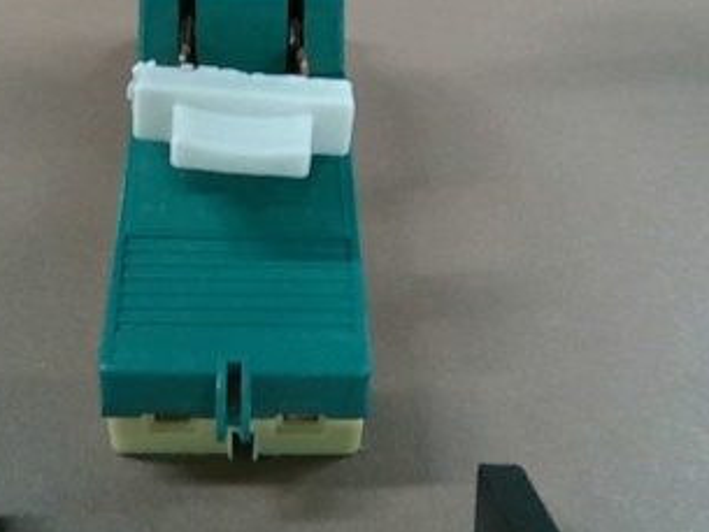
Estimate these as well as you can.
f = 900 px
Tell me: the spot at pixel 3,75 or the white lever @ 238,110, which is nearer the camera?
white lever @ 238,110

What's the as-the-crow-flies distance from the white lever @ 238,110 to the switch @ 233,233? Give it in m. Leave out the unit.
0.022

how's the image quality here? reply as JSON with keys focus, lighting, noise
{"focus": "slightly soft", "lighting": "dim, with soft shadows", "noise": "some visible grain"}

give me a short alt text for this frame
Teal knife switch with white handle

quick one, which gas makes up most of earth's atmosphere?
Nitrogen

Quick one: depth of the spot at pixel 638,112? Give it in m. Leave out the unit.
0.232

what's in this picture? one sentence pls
A teal and cream knife switch with a white handle sits on a plain brownish-grey surface, with a dark gripper tip poking in at the lower right.

